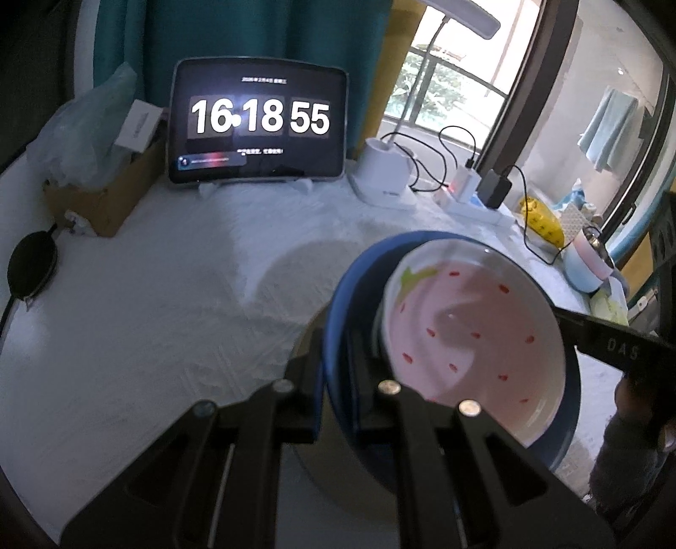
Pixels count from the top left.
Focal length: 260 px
how far away is the surface at (288, 395) from the camera in this shot
I need it in mm. 75 mm
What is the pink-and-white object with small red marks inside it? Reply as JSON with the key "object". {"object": "bowl"}
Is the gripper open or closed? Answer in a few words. Mostly closed, gripping dishes
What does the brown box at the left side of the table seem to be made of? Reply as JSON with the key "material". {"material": "cardboard"}
Order the surface at (367, 104) and the blue bowl at (338, 304) by distance to the camera: which is closest? the blue bowl at (338, 304)
Is the tablet clock at (258, 123) in excess of 140 mm from the lens? Reply YES or NO. YES
